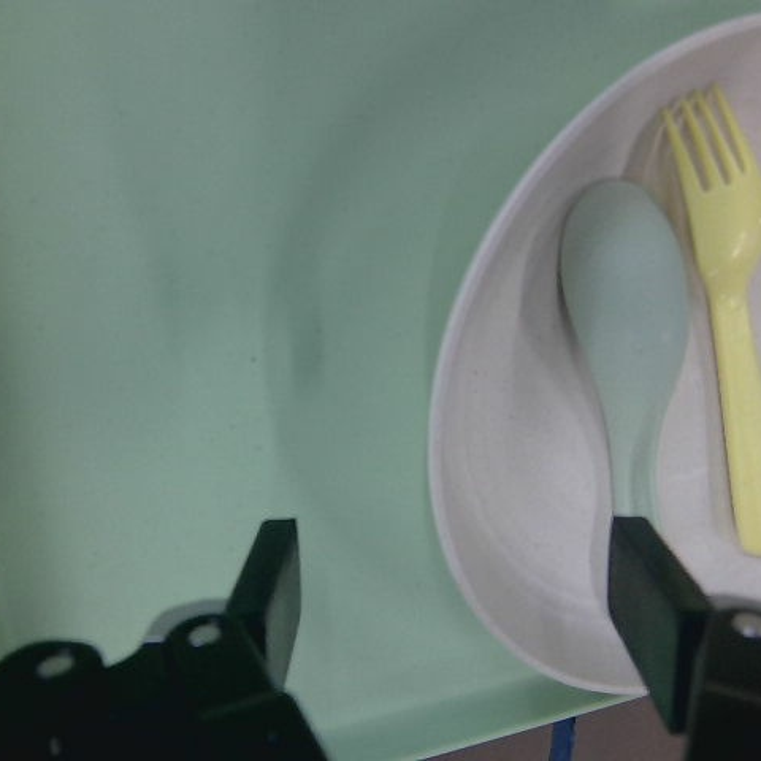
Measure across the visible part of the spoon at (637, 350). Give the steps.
Actual span ≈ 2.7 cm
Edges: (587, 362), (685, 339)
Span in the image = √((685 − 587)² + (362 − 339)²) = 101 px
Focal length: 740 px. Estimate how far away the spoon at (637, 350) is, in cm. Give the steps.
Distance = focal length × actual span ÷ span in the image = 740 × 2.7 ÷ 101 = 19.8 cm
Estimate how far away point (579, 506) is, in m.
0.229
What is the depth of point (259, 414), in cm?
18.6
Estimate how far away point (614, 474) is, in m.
0.221
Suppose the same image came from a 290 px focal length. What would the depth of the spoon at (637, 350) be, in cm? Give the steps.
Distance = focal length × actual span ÷ span in the image = 290 × 2.7 ÷ 101 = 7.8 cm
